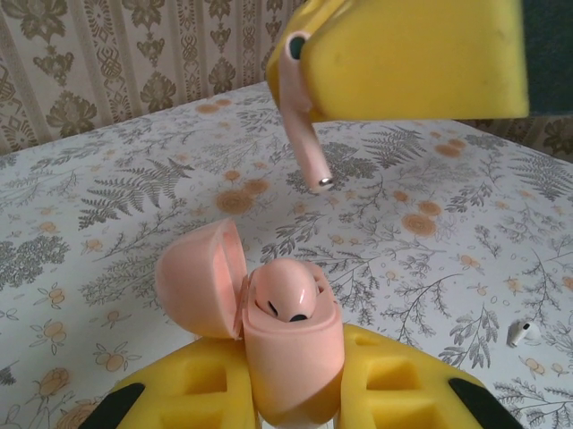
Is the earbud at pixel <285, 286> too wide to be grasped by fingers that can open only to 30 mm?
no
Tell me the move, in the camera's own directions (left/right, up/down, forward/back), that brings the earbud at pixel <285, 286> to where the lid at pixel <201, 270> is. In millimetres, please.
15 mm to the left, then 4 mm up, then 5 mm back
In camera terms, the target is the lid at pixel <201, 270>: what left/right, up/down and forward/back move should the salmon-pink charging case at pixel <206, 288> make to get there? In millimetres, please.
1 mm to the left, then 3 mm up, then 1 mm forward
